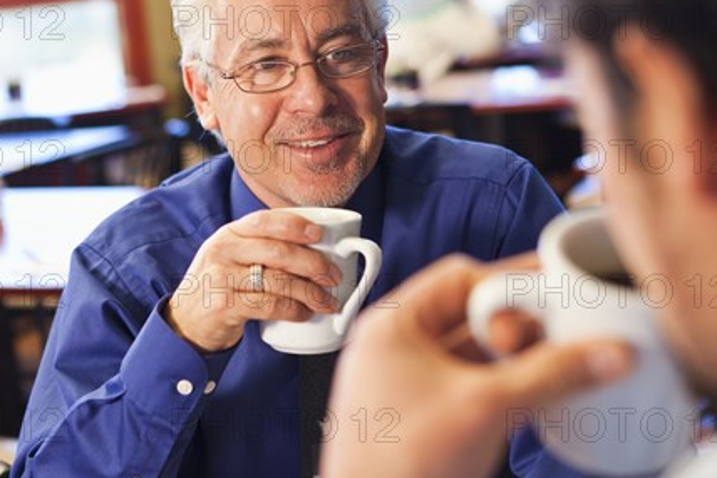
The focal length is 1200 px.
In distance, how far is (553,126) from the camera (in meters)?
6.17

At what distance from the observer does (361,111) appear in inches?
65.8

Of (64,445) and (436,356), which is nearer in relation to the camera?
(436,356)

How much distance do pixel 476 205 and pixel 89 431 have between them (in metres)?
0.63

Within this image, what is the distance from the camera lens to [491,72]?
223 inches

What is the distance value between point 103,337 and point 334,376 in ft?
1.01

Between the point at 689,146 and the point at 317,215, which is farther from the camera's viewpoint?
the point at 317,215

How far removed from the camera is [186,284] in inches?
54.7

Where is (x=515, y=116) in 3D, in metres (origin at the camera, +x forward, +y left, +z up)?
(5.70, -0.74, 0.58)

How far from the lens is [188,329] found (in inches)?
55.0

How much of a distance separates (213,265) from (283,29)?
0.44 m

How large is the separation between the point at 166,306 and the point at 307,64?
1.38 feet

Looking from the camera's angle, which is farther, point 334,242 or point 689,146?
point 334,242

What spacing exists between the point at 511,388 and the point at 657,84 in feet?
0.54

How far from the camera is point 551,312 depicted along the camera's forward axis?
68cm

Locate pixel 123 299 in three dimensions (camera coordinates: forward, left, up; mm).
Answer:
(1596, 313, -80)

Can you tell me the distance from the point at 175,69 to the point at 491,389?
23.9 feet

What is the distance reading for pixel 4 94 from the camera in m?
7.04

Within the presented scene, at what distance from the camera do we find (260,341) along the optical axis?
1591mm

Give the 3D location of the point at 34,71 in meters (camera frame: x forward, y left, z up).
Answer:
(7.68, 2.09, 1.08)

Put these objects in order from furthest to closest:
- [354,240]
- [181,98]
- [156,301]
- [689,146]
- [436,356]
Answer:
[181,98] → [156,301] → [354,240] → [436,356] → [689,146]

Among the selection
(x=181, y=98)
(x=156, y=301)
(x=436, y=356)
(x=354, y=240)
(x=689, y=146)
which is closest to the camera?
(x=689, y=146)

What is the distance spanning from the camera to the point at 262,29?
65.0 inches
